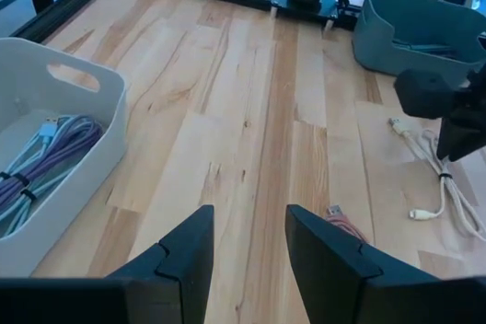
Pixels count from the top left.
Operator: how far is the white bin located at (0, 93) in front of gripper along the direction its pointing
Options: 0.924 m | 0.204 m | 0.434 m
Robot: 0.204 m
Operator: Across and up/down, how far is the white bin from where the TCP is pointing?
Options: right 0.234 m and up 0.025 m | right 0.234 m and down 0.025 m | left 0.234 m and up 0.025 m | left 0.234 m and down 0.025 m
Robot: left 0.234 m and up 0.025 m
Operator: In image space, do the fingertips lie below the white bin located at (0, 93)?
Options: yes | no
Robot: yes
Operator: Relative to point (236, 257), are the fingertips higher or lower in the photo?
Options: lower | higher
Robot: higher
